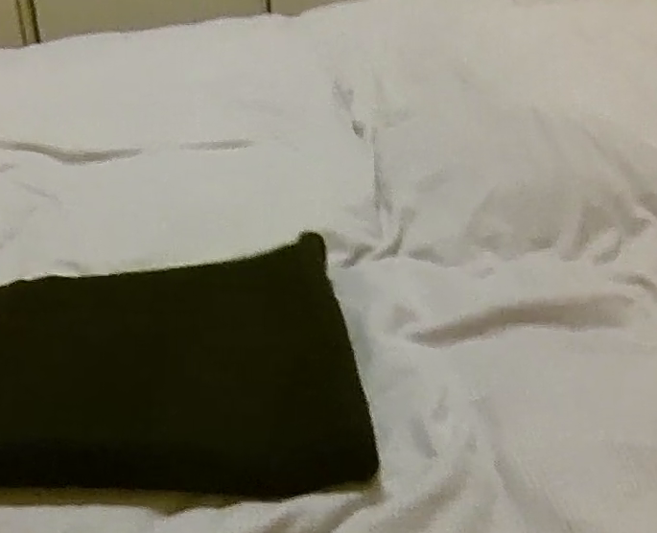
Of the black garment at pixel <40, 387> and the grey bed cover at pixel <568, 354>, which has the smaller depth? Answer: I'd say the black garment.
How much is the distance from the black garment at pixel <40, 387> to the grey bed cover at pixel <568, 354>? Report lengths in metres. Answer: Roughly 0.309 m.
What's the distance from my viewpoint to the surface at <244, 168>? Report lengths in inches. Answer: Looks like 27.8 in.
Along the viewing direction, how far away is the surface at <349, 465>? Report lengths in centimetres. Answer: The camera is 32.4 cm from the surface at <349, 465>.
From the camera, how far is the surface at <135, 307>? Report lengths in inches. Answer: It's about 17.3 in away.
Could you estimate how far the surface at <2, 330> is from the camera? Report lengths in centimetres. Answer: Somewhere near 40.9 cm.
